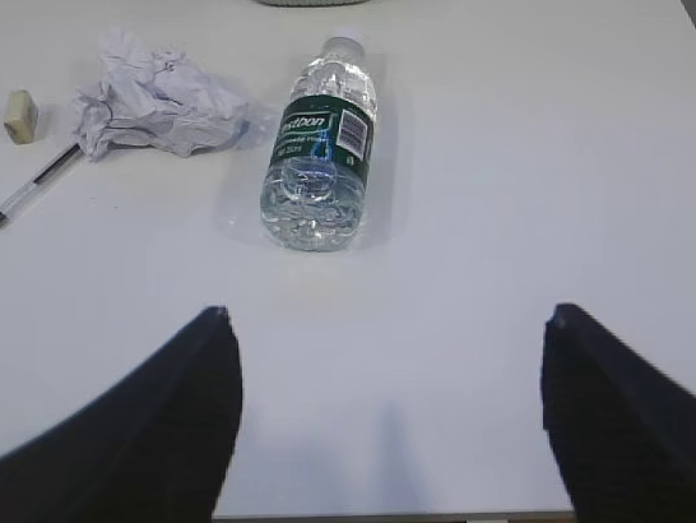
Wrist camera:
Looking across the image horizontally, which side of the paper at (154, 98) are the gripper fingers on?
Right
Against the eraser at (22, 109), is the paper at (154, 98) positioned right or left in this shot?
Right
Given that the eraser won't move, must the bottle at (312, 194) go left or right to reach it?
Left
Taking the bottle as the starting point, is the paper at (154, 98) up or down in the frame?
Up
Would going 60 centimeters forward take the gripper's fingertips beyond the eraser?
Yes
